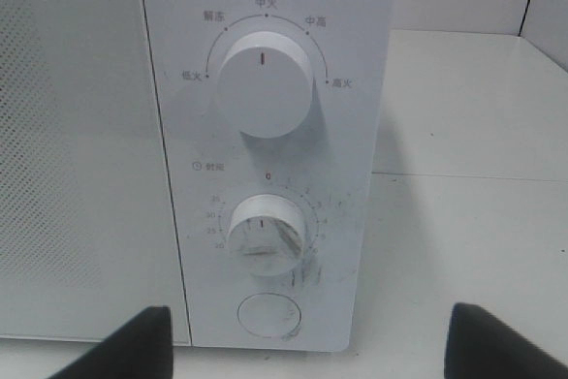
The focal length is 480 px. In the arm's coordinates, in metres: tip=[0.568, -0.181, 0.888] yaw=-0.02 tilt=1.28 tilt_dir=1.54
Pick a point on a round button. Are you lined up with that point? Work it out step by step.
Round button: pixel (268, 315)
Where the gripper would land if it went straight down: below the picture
Offset right in the picture ≈ -0.014 m
Offset up in the picture ≈ 0.106 m
Picture right, in the arm's axes = (cos(yaw), sin(yaw)) = (cos(-0.02), sin(-0.02)) = (1.000, -0.020)
Picture up, in the arm's axes = (-sin(yaw), cos(yaw)) = (0.020, 1.000)
Move = offset right × picture right + offset up × picture up = -0.014 × (1.000, -0.020) + 0.106 × (0.020, 1.000) = (-0.012, 0.106) m
Goal = tip + move = (0.568, -0.181) + (-0.012, 0.106) = (0.556, -0.075) m
Length of the move = √((-0.012)² + 0.106²) = 0.107 m
Lined up (within 0.02 m)? 0.107 ≥ 0.02, so no
